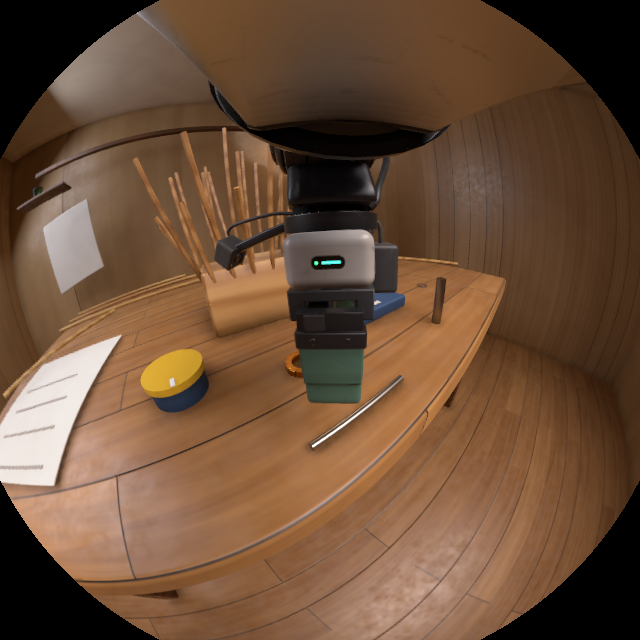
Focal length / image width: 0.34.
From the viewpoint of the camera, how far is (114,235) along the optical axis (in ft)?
3.634

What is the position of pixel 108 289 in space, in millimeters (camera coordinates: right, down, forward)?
(-1805, -260, 1195)

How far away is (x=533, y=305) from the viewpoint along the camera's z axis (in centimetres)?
120.1

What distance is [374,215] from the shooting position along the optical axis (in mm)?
131

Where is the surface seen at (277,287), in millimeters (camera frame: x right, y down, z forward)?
(-86, -65, 425)

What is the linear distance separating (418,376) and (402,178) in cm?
232.6

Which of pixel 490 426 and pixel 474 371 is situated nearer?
pixel 490 426

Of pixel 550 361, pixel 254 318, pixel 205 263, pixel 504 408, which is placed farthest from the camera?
pixel 550 361

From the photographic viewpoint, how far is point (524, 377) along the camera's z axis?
1.040m

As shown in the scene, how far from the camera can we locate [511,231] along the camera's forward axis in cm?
118.7

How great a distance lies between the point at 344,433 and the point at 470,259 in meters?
2.069

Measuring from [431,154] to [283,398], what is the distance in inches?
92.94

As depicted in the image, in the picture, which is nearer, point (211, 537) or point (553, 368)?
point (211, 537)

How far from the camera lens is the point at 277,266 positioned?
0.411 m

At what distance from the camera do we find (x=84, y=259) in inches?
31.71

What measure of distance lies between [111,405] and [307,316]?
355 millimetres

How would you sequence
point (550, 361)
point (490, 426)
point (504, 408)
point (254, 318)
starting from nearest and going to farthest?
point (254, 318), point (490, 426), point (504, 408), point (550, 361)

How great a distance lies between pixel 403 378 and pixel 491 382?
1408 mm

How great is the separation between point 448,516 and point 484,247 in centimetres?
195.7

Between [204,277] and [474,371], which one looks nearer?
[204,277]

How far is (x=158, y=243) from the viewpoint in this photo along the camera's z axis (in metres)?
1.403

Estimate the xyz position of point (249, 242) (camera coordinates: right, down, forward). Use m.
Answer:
(-0.060, -0.067, 0.170)

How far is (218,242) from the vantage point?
0.171m
